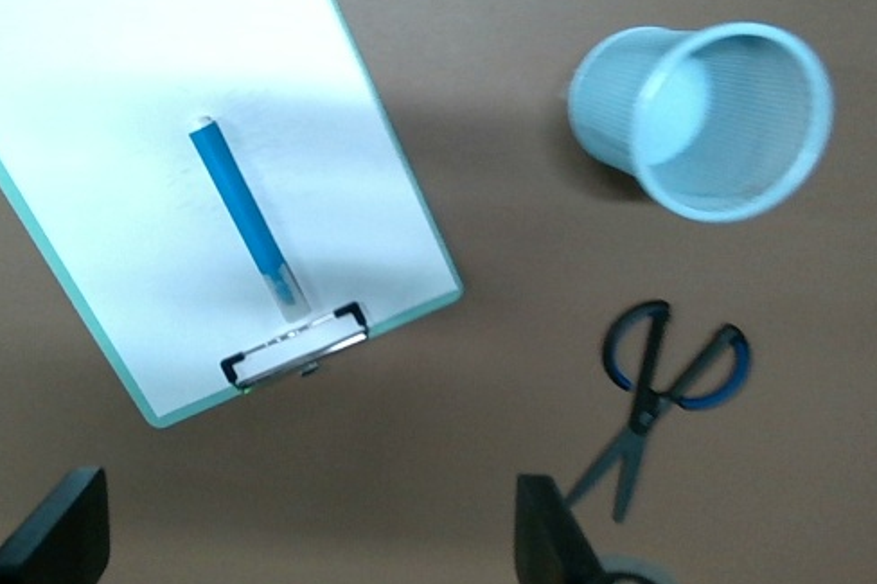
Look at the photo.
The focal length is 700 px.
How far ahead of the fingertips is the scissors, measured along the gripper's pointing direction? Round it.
11 inches
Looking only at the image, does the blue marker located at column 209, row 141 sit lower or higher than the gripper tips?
higher
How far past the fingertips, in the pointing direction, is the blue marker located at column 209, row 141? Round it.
9 inches
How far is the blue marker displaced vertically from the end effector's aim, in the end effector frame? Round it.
3 inches up
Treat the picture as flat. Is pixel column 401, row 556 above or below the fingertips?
below
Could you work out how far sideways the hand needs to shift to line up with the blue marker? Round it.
3 inches to the left
